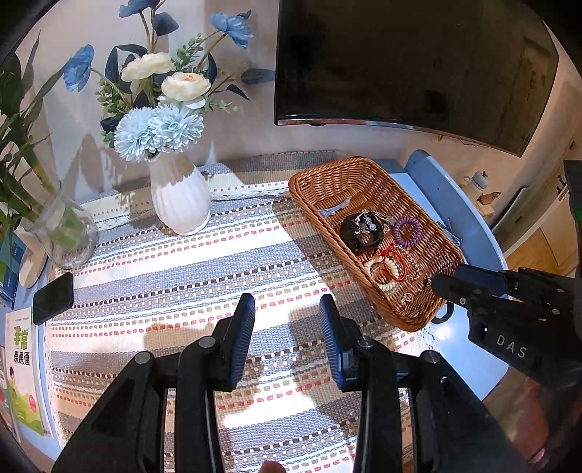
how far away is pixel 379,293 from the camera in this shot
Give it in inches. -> 9.8 inches
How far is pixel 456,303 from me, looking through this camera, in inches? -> 4.8 inches
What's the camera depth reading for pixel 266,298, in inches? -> 12.0 inches
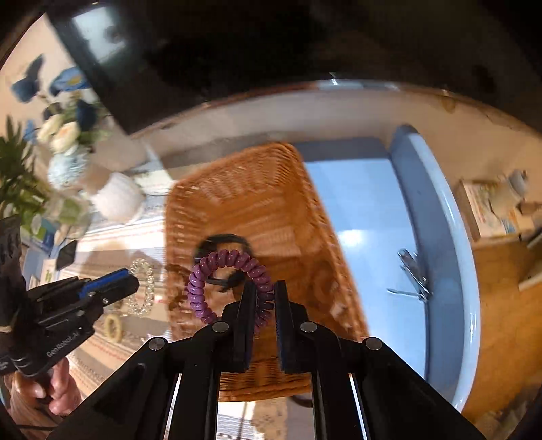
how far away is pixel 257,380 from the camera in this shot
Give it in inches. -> 6.3 inches
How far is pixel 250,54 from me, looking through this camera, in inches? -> 5.1 inches
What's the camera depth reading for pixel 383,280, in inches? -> 8.6 inches
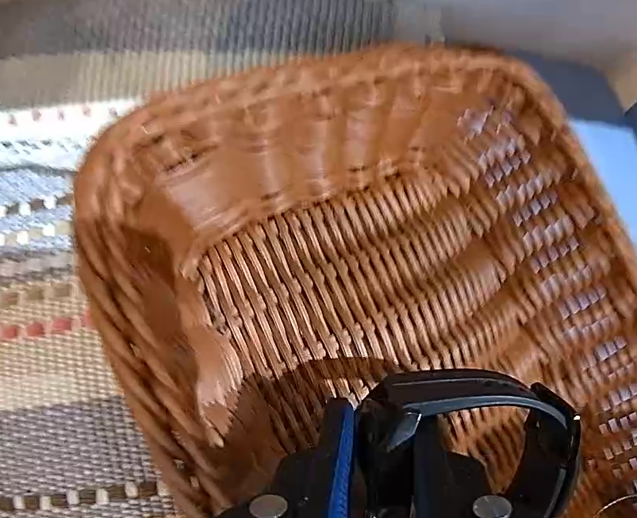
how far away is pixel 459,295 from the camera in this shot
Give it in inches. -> 8.1 inches
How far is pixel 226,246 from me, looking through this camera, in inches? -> 7.6 inches
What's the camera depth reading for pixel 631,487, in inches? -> 6.9 inches
